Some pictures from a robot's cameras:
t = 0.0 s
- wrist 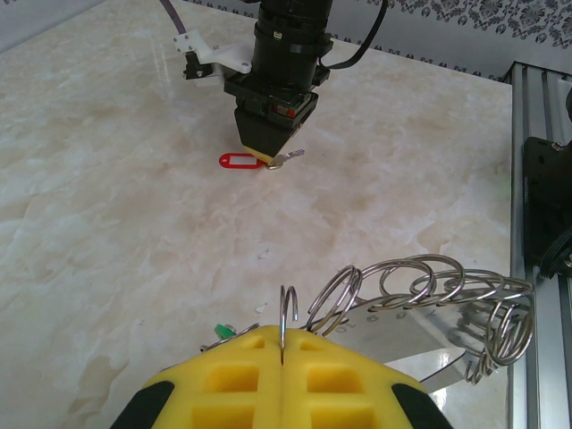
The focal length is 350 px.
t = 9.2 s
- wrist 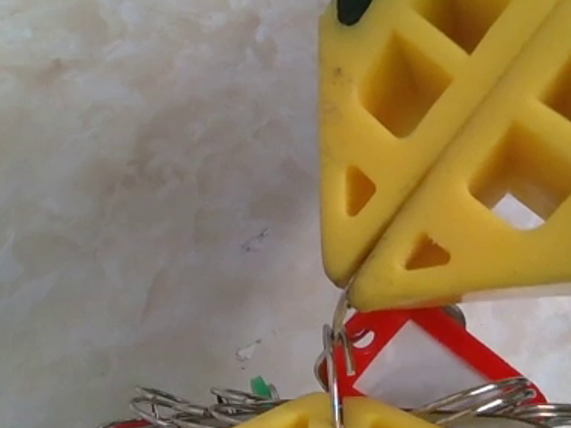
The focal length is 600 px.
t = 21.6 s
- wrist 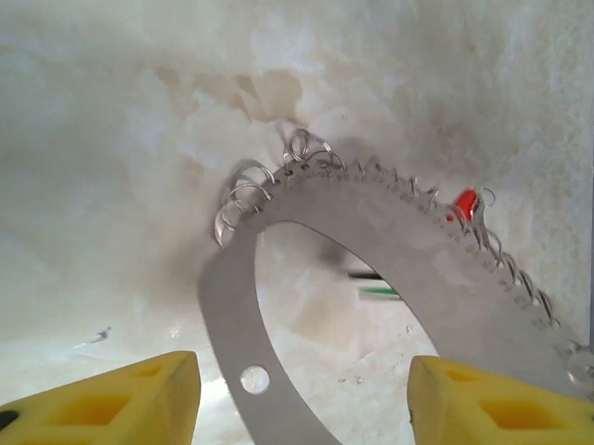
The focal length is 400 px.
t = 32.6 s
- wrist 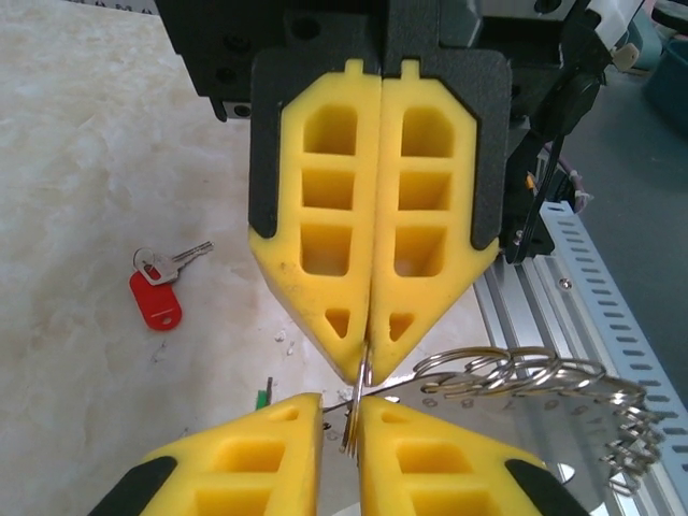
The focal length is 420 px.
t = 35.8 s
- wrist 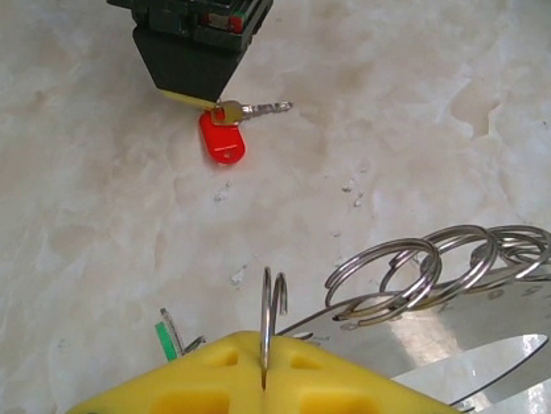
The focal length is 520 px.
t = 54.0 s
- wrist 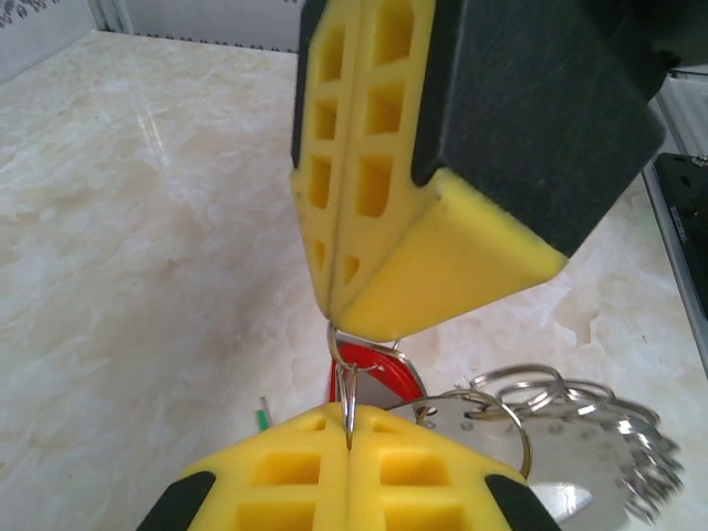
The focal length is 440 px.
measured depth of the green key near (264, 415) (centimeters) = 24.4
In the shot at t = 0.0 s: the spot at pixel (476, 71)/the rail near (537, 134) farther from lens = spot at pixel (476, 71)
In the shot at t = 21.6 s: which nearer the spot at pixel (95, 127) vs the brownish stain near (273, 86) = spot at pixel (95, 127)
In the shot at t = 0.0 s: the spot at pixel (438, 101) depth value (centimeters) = 49.3
